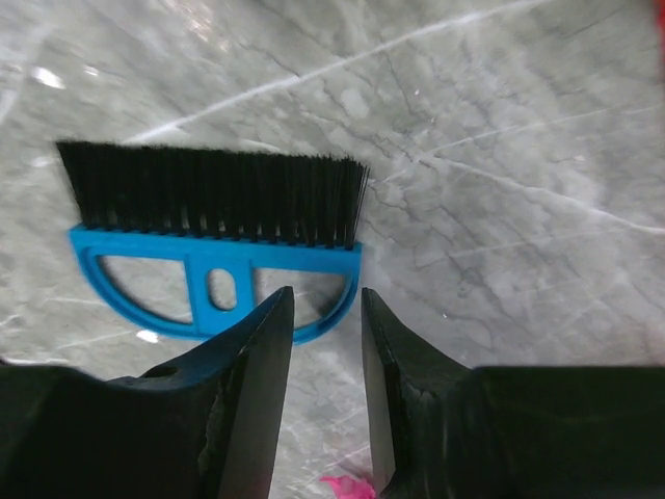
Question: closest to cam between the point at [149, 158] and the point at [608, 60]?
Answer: Should be the point at [608, 60].

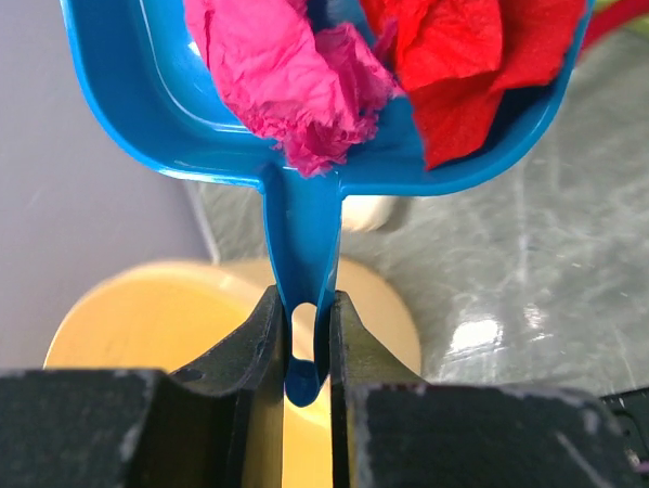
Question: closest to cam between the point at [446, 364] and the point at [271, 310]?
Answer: Should be the point at [271, 310].

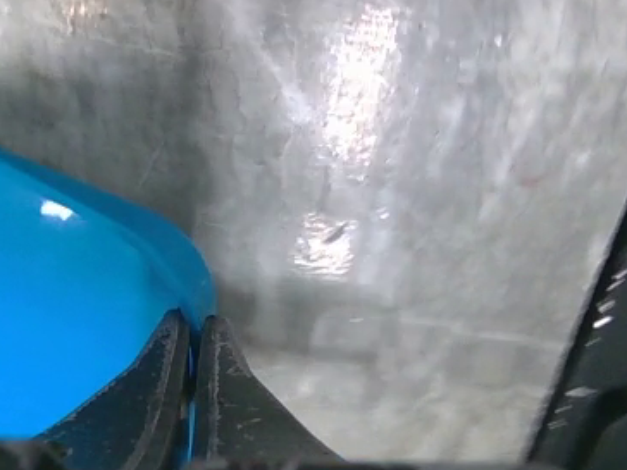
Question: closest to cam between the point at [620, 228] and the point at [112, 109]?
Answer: Should be the point at [112, 109].

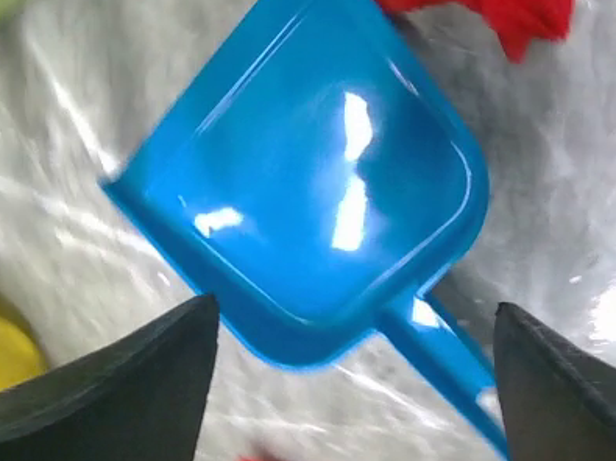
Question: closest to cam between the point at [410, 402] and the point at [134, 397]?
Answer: Should be the point at [134, 397].

